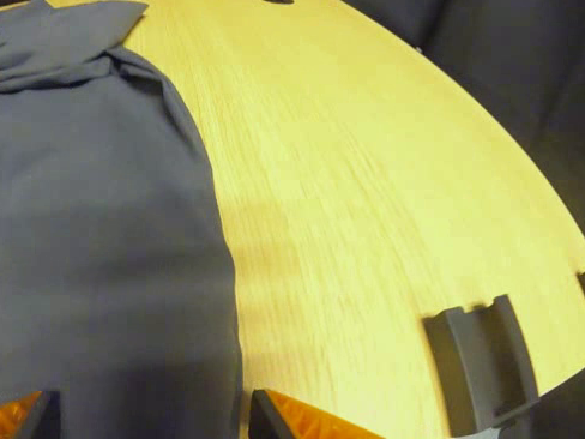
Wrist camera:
**Question:** In this picture, how far from the camera is the spot at pixel <91, 144>? Give it in centimetres.
**Answer:** 22.4

**Question:** In this picture, how far from the camera is the spot at pixel <156, 19>? Give it in centimetres.
**Answer:** 41.6

**Question:** In this picture, how far from the camera is the spot at pixel <281, 295>? Give it in centimetres.
**Answer:** 18.3

**Question:** In this picture, how far from the camera is the spot at pixel <335, 82>? Give it in centimetres.
**Answer:** 35.0

**Question:** In this picture, how far from the camera is the spot at pixel <403, 245>? Give it in centimetres.
**Answer:** 22.4

**Question:** In this picture, how far from the camera is the spot at pixel <22, 379>? Give it in centimetres.
**Answer:** 11.8

**Question:** dist the spot at pixel <91, 144> to the spot at pixel <281, 295>? Give it in centimetres.
**Answer:** 16.4

**Question:** Taking 40 centimetres as the threshold, is the spot at pixel <23, 251> beyond it from the camera? Reply YES or NO.
**Answer:** NO.

